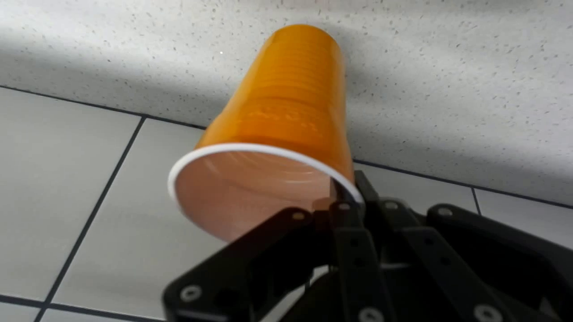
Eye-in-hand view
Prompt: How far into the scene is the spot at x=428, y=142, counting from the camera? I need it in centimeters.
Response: Roughly 35.8 centimeters

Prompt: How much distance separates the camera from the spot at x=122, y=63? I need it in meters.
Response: Roughly 0.316 meters

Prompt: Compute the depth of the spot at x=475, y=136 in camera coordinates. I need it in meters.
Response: Roughly 0.343 meters

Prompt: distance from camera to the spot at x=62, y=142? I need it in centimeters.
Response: Roughly 33.4 centimeters

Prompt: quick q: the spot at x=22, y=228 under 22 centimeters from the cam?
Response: No

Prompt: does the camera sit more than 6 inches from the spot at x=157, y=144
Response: Yes

